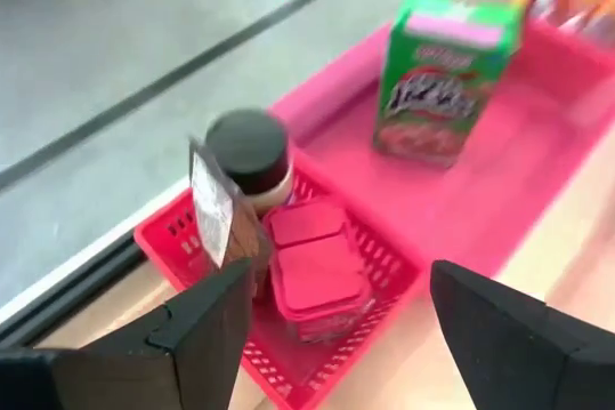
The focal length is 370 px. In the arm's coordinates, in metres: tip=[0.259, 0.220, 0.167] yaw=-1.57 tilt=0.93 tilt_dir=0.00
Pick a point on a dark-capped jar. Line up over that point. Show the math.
Dark-capped jar: at (248, 146)
Going straight down, the gripper lands at: (331, 360)
Offset right in the picture ≈ -0.043 m
Offset up in the picture ≈ 0.092 m
Picture right, in the arm's axes = (cos(yaw), sin(yaw)) = (cos(-1.57), sin(-1.57)) = (0.001, -1.000)
Picture up, in the arm's axes = (-sin(yaw), cos(yaw)) = (1.000, 0.001)
Move = offset right · picture right + offset up · picture up = -0.043 · (0.001, -1.000) + 0.092 · (1.000, 0.001) = (0.092, 0.043) m
New position = tip + move = (0.259, 0.220) + (0.092, 0.043) = (0.351, 0.263) m
Length of the move = √(0.092² + 0.043²) = 0.102 m
Lined up before the move (within 0.02 m)? 0.102 ≥ 0.02, so no
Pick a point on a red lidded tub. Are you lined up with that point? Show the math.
Red lidded tub: at (313, 268)
Going straight down, the gripper lands at: (331, 360)
Offset right in the picture ≈ -0.009 m
Offset up in the picture ≈ 0.036 m
Picture right, in the arm's axes = (cos(yaw), sin(yaw)) = (cos(-1.57), sin(-1.57)) = (0.001, -1.000)
Picture up, in the arm's axes = (-sin(yaw), cos(yaw)) = (1.000, 0.001)
Move = offset right · picture right + offset up · picture up = -0.009 · (0.001, -1.000) + 0.036 · (1.000, 0.001) = (0.036, 0.009) m
New position = tip + move = (0.259, 0.220) + (0.036, 0.009) = (0.295, 0.229) m
Length of the move = √(0.036² + 0.009²) = 0.037 m
Lined up (within 0.02 m)? 0.037 ≥ 0.02, so no
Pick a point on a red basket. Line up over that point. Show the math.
Red basket: at (330, 331)
Going straight down, the gripper lands at: (331, 360)
Offset right in the picture ≈ 0.000 m
Offset up in the picture ≈ 0.013 m
Picture right, in the arm's axes = (cos(yaw), sin(yaw)) = (cos(-1.57), sin(-1.57)) = (0.001, -1.000)
Picture up, in the arm's axes = (-sin(yaw), cos(yaw)) = (1.000, 0.001)
Move = offset right · picture right + offset up · picture up = 0.000 · (0.001, -1.000) + 0.013 · (1.000, 0.001) = (0.013, 0.000) m
New position = tip + move = (0.259, 0.220) + (0.013, 0.000) = (0.272, 0.220) m
Length of the move = √(0.013² + 0.000²) = 0.013 m
Lined up before the move (within 0.02 m)? 0.013 < 0.02, so yes
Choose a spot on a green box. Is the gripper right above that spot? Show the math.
Green box: at (444, 74)
Going straight down, the gripper lands at: (331, 360)
Offset right in the picture ≈ 0.077 m
Offset up in the picture ≈ 0.159 m
Picture right, in the arm's axes = (cos(yaw), sin(yaw)) = (cos(-1.57), sin(-1.57)) = (0.001, -1.000)
Picture up, in the arm's axes = (-sin(yaw), cos(yaw)) = (1.000, 0.001)
Move = offset right · picture right + offset up · picture up = 0.077 · (0.001, -1.000) + 0.159 · (1.000, 0.001) = (0.159, -0.077) m
New position = tip + move = (0.259, 0.220) + (0.159, -0.077) = (0.418, 0.143) m
Length of the move = √(0.159² + (-0.077)²) = 0.177 m
Lined up (within 0.02 m)? 0.177 ≥ 0.02, so no
